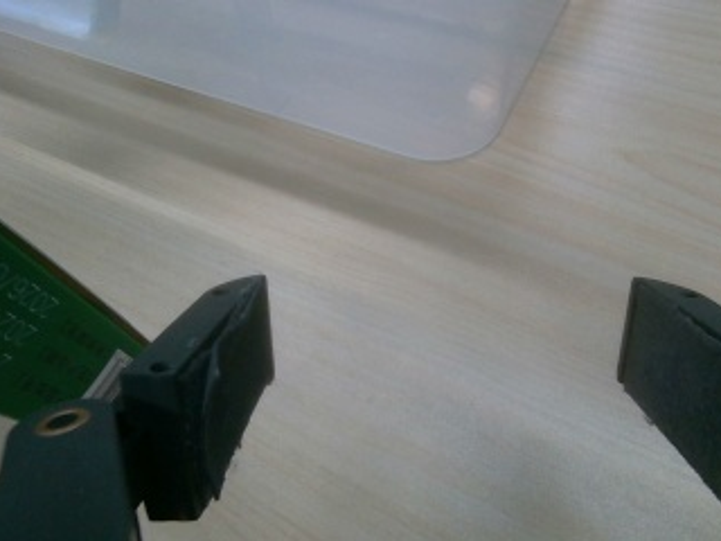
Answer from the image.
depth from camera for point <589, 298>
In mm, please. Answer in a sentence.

Along the camera's viewing axis, point <589, 298> is 154mm out.

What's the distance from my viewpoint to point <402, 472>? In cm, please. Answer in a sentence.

The distance from the camera to point <402, 472> is 13.5cm.

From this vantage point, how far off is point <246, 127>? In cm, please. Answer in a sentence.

Point <246, 127> sits 21.5cm from the camera.

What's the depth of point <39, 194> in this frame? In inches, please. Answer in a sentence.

Point <39, 194> has a depth from the camera of 8.2in.

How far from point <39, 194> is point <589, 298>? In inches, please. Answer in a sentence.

Measured in 3D, the distance from point <589, 298> to point <39, 194> is 8.5in.

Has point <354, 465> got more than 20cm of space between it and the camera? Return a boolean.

False

